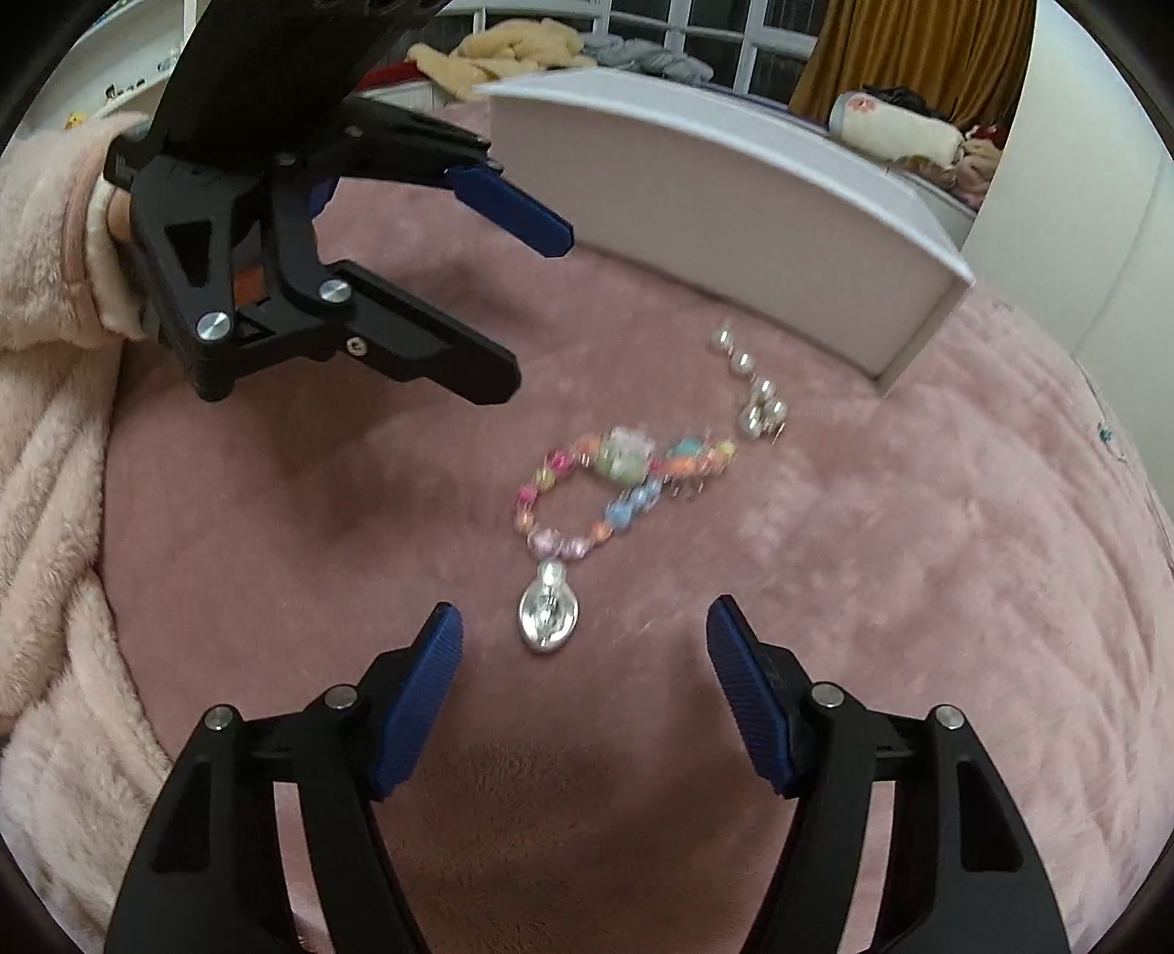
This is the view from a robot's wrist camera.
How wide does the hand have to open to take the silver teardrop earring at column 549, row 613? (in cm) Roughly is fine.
2 cm
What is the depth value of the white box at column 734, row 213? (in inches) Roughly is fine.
8 in
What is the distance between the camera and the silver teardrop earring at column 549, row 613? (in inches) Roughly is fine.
5 in
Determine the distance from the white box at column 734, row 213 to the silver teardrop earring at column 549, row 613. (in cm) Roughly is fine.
21 cm
